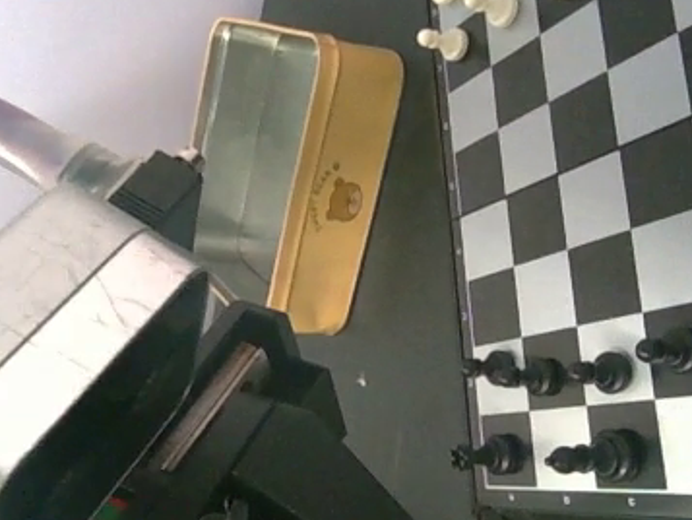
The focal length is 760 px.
Find the distance between point (468, 455) and the camera.
Answer: 0.316 metres
i need the depth for point (293, 309)
Answer: 0.462 metres
Point (165, 328) or point (470, 132), farther from camera?
Answer: point (470, 132)
I need the actual distance from point (165, 328) to point (470, 132), not the on-screen one.
Answer: 0.292 metres
